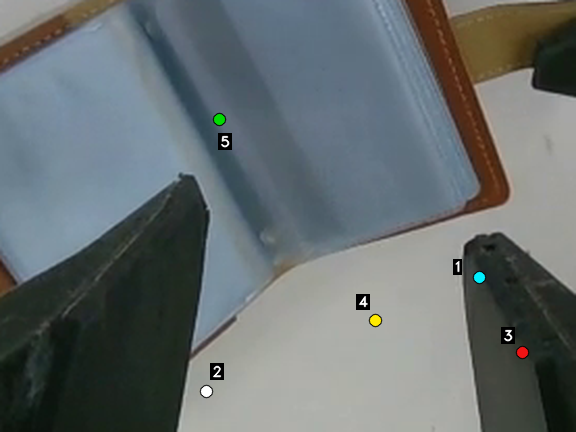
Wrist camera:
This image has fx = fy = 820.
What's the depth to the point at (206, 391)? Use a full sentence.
The camera's distance to the point at (206, 391) comes out to 0.257 m.

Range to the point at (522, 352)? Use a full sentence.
The range from the camera to the point at (522, 352) is 0.095 m.

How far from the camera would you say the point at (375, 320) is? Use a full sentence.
Measured from the camera, the point at (375, 320) is 0.294 m away.

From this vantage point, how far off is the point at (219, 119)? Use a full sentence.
Relative to the camera, the point at (219, 119) sits at a depth of 0.226 m.

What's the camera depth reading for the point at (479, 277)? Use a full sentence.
From the viewpoint of this photo, the point at (479, 277) is 0.122 m away.

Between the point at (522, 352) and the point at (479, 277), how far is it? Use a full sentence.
The straight-line distance between the point at (479, 277) and the point at (522, 352) is 0.027 m.

